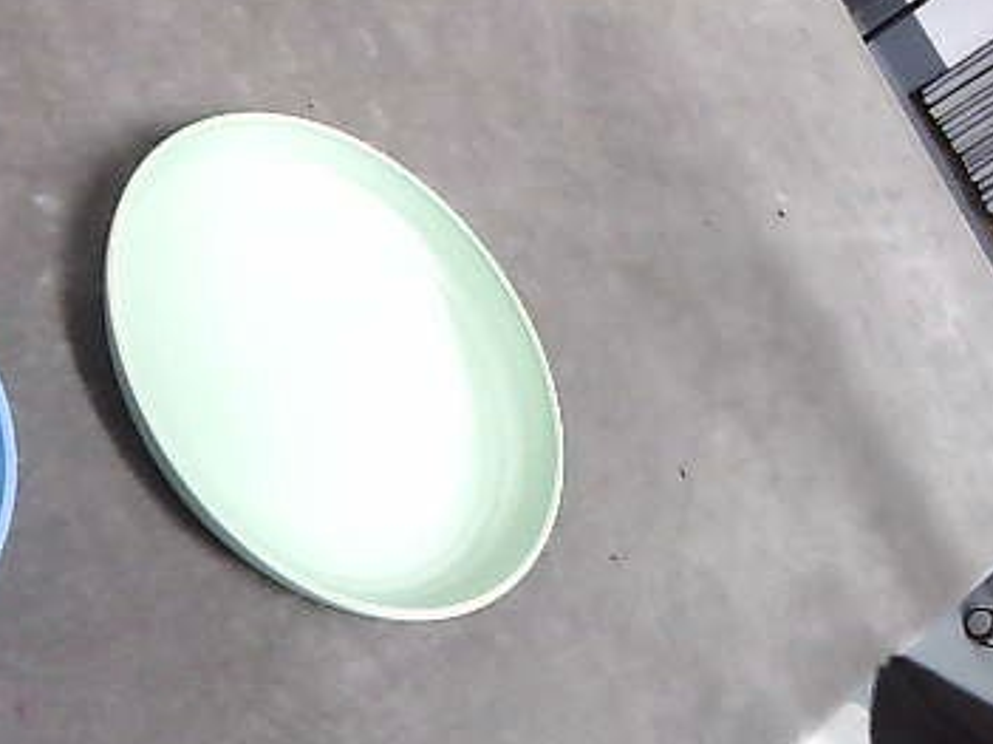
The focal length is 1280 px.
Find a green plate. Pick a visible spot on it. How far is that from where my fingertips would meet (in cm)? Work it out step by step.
Where the fingertips would meet: at (413, 700), depth ≈ 12.3 cm
Green plate: at (335, 377), depth ≈ 47.3 cm
Forward = object depth − fingertip depth = 47.3 − 12.3 = 35.0 cm
Right of the fingertips ≈ -2.6 cm
Down from the fingertips ≈ -3.5 cm
Distance = √(forward² + right² + down²) = √(35.0² + (-2.6)² + (-3.5)²) = 35.3 cm
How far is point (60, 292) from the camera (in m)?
0.416
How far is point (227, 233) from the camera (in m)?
0.466
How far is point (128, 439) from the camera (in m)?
0.408
